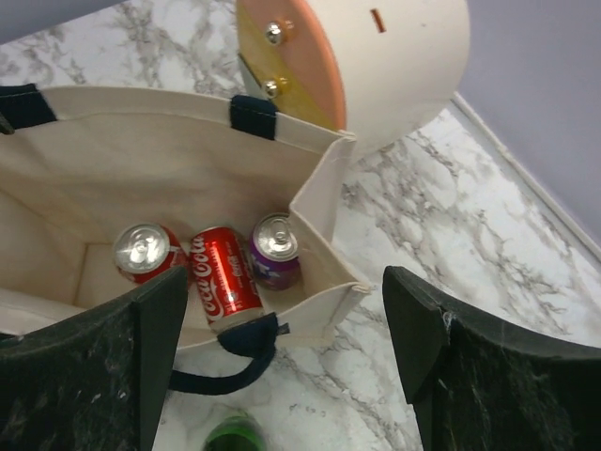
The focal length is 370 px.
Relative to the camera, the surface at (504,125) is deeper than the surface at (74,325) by 0.495 m.
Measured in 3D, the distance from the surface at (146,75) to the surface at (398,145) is 0.417 m.
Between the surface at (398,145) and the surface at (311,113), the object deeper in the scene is the surface at (398,145).
